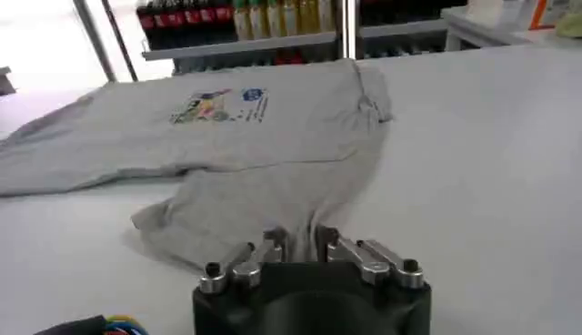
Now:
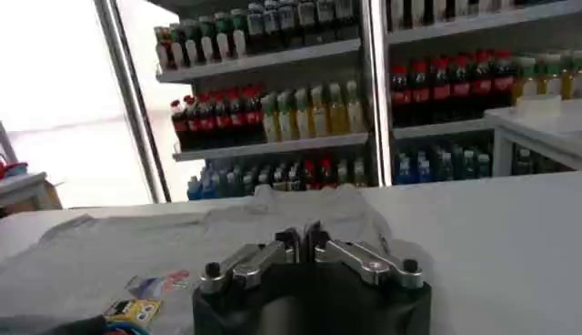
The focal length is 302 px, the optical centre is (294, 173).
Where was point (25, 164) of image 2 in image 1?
out of view
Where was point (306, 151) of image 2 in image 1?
[277, 50]
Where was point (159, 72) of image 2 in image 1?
out of view
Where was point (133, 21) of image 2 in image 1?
out of view
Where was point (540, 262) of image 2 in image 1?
[445, 93]
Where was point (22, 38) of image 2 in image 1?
out of view
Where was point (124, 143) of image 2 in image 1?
[78, 45]
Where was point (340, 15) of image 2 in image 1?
out of view
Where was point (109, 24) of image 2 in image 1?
out of view
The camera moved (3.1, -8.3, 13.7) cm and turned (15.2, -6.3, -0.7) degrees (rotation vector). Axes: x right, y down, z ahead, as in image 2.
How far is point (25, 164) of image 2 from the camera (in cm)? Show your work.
In image 1: out of view, so can't triangulate
Depth ≈ 121.0 cm
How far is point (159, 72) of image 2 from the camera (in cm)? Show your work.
In image 1: out of view, so can't triangulate
Depth ≈ 134.0 cm
